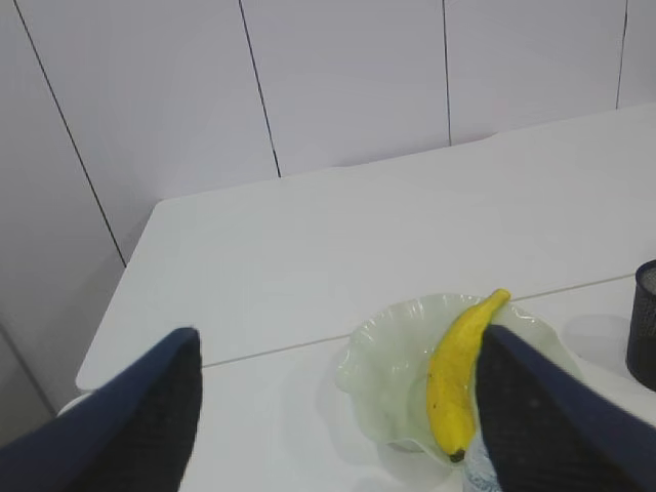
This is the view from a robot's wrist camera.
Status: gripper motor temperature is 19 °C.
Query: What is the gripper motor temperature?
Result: 19 °C.
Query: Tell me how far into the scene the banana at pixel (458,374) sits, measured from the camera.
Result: Relative to the camera, the banana at pixel (458,374) sits at a depth of 47.5 centimetres.
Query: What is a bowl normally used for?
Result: A bowl is normally used for holding food.
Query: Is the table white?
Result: Yes, it's white.
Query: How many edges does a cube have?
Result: A cube has 12 edges.
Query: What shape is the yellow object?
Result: It is long and slightly curved.
